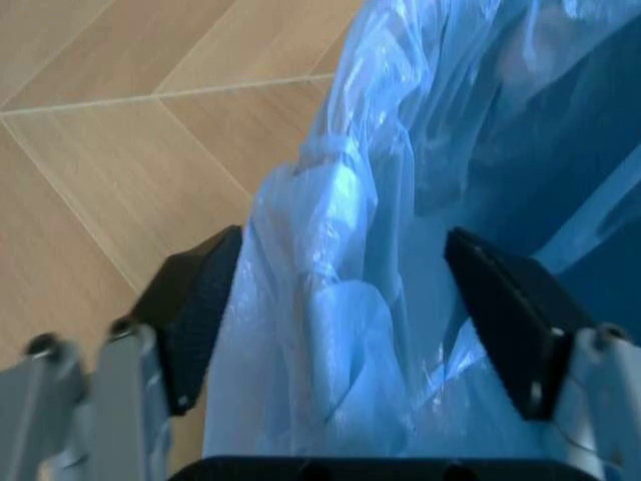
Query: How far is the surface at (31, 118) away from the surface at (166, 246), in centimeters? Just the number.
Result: 21.4
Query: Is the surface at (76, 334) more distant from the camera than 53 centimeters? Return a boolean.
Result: false
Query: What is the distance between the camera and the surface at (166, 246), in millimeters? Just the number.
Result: 340
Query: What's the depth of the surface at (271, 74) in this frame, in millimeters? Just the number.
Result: 401
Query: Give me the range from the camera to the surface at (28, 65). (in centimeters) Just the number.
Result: 39.7
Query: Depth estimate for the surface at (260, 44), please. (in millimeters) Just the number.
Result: 412
